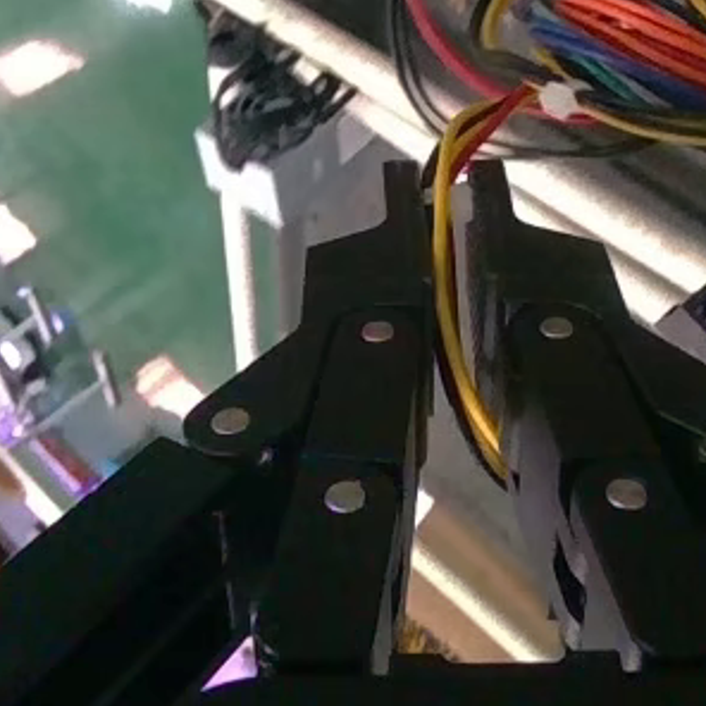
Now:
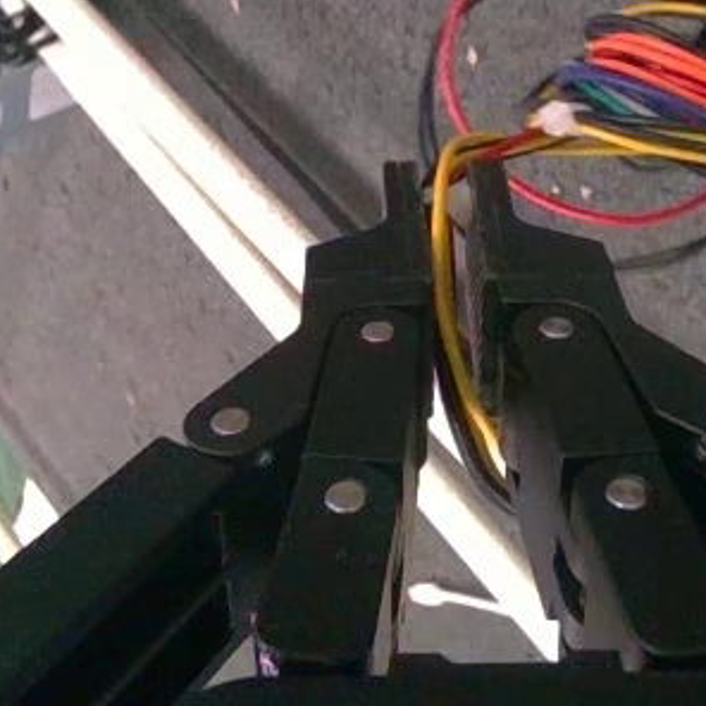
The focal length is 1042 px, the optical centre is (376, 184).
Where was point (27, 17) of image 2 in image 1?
[326, 81]
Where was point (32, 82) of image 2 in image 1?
[338, 132]
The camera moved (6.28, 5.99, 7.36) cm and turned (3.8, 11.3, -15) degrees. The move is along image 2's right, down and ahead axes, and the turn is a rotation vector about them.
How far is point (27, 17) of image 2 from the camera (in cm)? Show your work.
Same point in image 1: (326, 81)
Lens distortion: small
Corrected for the turn = (326, 81) rotated by (-3.8, -11.3, 15) degrees = (139, 111)
Disparity in x = 139 − 27 = 112 px
Pixels from centre = 139 − 376 = -237 px
Depth = (focal length × move right − pixels from centre × move ahead) / disparity = (1042 × 6.28 − (-237) × 7.36) / 112 = (6543.76 − (-1744.32)) / 112 = 8288.08 / 112 = 74.0 cm
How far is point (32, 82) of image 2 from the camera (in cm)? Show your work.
Same point in image 1: (338, 132)
Lens distortion: small
Corrected for the turn = (338, 132) rotated by (-3.8, -11.3, 15) degrees = (137, 165)
Disparity in x = 137 − 32 = 105 px
Pixels from centre = 137 − 376 = -239 px
Depth = (focal length × move right − pixels from centre × move ahead) / disparity = (1042 × 6.28 − (-239) × 7.36) / 105 = (6543.76 − (-1759.04)) / 105 = 8302.8 / 105 = 79.1 cm
